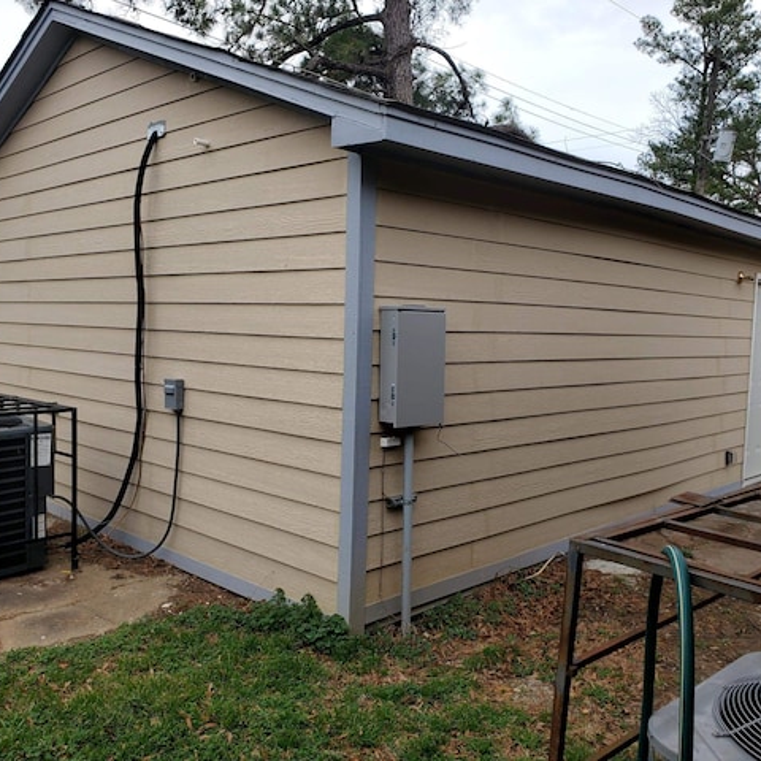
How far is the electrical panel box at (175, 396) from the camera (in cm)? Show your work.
Edge pixels: (174, 378), (174, 413)
Physical span ≈ 20.3 cm
Span in the image = 413 - 378 = 35 px
Focal length ≈ 750 px
Distance from the camera = focal length × physical span / span in the image = 750 × 20.3 / 35 = 435.0 cm
